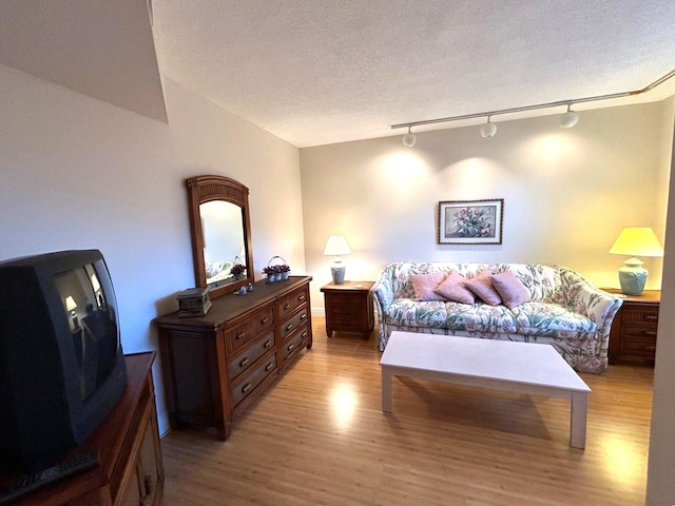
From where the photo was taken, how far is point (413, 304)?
127 inches

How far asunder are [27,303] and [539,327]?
339 centimetres

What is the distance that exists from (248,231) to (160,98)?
137 centimetres

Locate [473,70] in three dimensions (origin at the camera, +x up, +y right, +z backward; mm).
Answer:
(1353, 1002, -2137)

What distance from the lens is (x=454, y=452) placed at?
1.80m

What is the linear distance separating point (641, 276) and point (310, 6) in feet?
12.0

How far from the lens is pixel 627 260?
2965 mm

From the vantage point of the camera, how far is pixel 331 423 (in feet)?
6.91

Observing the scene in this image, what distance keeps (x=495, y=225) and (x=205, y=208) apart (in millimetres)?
3242

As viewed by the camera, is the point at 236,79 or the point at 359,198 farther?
the point at 359,198

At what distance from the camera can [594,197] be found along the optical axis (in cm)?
322

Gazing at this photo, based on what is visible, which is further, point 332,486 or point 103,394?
point 332,486

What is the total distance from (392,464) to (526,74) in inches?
115

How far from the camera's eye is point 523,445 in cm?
184

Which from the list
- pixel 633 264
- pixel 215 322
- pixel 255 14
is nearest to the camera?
pixel 255 14

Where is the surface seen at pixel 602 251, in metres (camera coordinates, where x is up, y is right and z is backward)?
(0.02, 2.99, -3.26)

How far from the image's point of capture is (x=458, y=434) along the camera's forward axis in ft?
6.41

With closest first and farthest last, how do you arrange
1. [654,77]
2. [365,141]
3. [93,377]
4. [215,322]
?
[93,377], [215,322], [654,77], [365,141]

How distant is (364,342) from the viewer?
139 inches

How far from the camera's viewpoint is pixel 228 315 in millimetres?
1980

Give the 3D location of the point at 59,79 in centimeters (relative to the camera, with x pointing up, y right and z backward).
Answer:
(85, -137, -142)

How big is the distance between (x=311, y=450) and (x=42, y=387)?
59.8 inches

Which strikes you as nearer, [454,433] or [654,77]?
[454,433]
